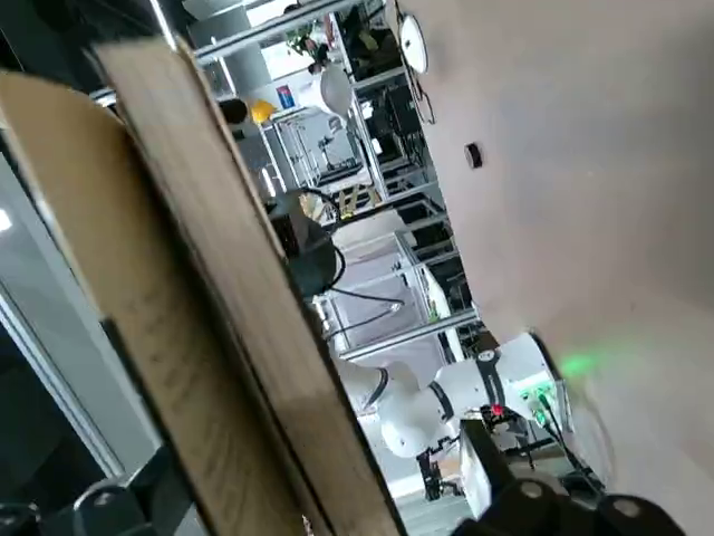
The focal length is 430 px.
The camera's distance to the surface at (x=587, y=456) comes out to 90.0 cm.
In camera coordinates, the surface at (x=77, y=209) has a depth of 8.7 cm.
Comparing the surface at (x=237, y=46) with the surface at (x=499, y=132), the nearer to the camera is the surface at (x=499, y=132).
The camera's distance to the surface at (x=696, y=150) comes out to 35.2 cm.
When the surface at (x=646, y=326) and the surface at (x=370, y=417) are compared by distance to the camera, the closer is the surface at (x=646, y=326).
The Euclidean distance from the surface at (x=77, y=209) to the surface at (x=237, y=46) measures 149.7 cm.
